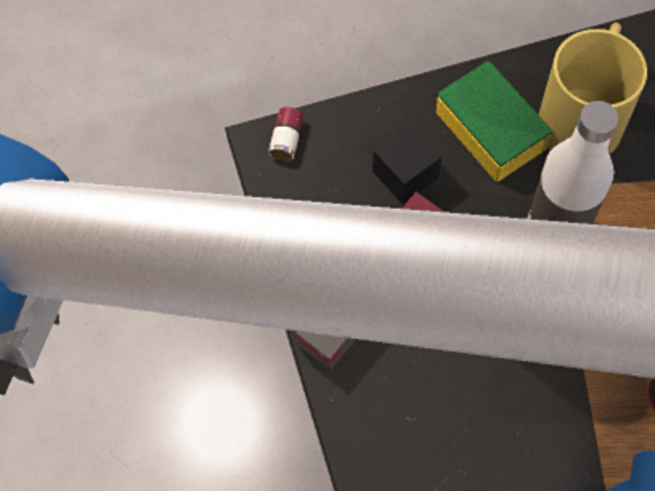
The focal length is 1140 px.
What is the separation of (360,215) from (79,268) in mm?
161

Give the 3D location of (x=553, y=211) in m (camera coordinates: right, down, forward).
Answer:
(0.203, -0.031, 1.029)

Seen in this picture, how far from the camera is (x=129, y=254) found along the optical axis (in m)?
0.602

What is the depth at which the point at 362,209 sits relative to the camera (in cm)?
57.6

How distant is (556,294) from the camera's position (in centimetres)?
51.1

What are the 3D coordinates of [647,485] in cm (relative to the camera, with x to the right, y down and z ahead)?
(24.8, 18.6, 89.0)

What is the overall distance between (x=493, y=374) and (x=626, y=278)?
58.5cm

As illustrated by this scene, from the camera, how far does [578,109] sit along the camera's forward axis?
1074 millimetres

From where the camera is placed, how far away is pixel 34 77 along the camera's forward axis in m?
2.013

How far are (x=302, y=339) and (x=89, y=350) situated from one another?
2.735 ft

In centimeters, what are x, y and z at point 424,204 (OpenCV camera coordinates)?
(9.4, -4.0, 110.7)

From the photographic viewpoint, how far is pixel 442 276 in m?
0.533

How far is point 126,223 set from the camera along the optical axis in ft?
1.992

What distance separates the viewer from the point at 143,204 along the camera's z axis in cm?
61.2

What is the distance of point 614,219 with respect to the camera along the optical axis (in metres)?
1.134
